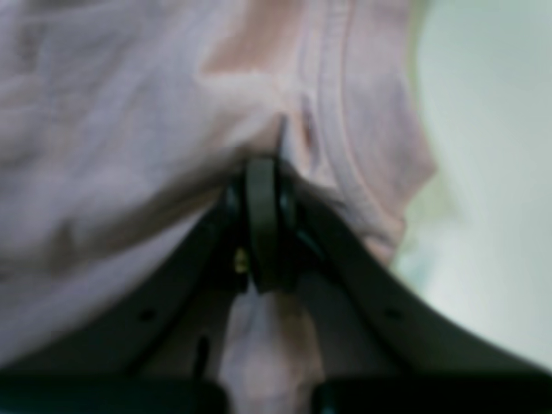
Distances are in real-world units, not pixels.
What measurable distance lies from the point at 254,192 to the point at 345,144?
40 millimetres

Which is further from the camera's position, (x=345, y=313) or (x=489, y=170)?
(x=489, y=170)

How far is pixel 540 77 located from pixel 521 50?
0.012 m

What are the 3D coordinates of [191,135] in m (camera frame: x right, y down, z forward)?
(-0.029, -0.025, 0.109)

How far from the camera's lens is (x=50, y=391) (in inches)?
1.43

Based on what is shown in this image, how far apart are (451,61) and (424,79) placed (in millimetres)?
12

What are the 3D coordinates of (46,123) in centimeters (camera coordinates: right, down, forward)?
(-8.2, -3.0, 11.1)

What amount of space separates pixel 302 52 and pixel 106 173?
0.082m

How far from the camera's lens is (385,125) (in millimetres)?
114

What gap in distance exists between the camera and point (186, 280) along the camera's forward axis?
0.067 m

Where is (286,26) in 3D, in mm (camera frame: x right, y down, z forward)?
(4, -65, 113)

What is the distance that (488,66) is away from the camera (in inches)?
4.64

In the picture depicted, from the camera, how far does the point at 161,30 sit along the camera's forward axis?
0.366 feet

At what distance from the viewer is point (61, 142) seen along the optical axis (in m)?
0.112

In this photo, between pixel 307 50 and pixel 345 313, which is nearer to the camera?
pixel 345 313

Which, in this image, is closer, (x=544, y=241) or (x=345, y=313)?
(x=345, y=313)

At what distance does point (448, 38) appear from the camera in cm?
11.9

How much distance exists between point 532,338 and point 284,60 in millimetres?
135

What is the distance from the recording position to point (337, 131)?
0.111 metres

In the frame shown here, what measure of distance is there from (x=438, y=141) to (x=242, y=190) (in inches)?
2.98

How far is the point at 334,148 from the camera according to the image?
0.364ft
